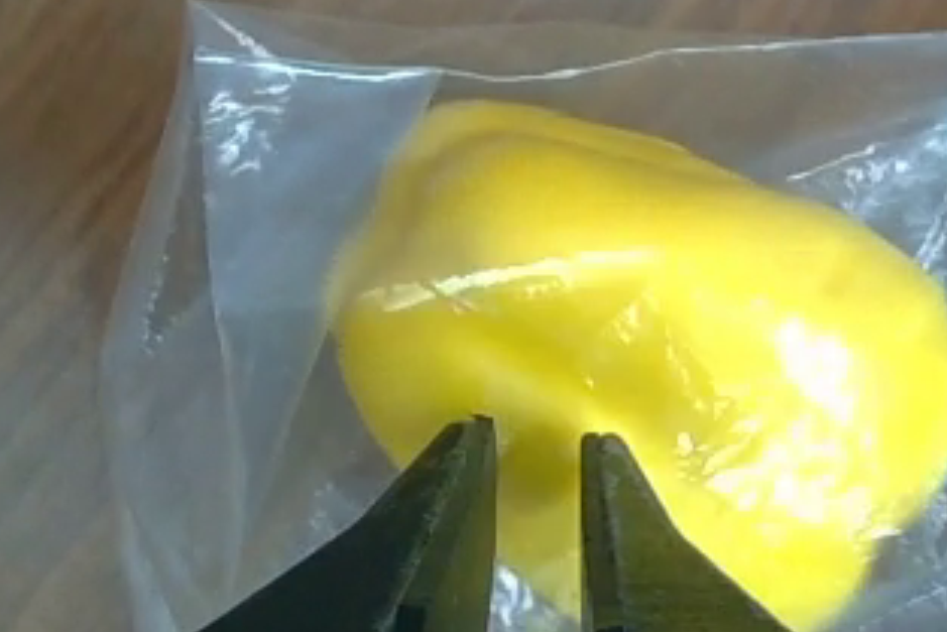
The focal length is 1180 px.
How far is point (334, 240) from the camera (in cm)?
19.1
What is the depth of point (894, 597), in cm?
27.5
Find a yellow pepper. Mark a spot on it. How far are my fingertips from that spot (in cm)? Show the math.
Where the fingertips would meet: at (535, 455), depth ≈ 14.8 cm
Yellow pepper: at (658, 358), depth ≈ 16.0 cm
Ahead = object depth - fingertip depth = 16.0 - 14.8 = 1.2 cm
Right of the fingertips ≈ 1.6 cm
Down from the fingertips ≈ -1.1 cm
Straight-line distance = sqrt(ahead^2 + right^2 + down^2) = sqrt(1.2^2 + 1.6^2 + (-1.1)^2) = 2.3 cm
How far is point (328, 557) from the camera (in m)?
0.099
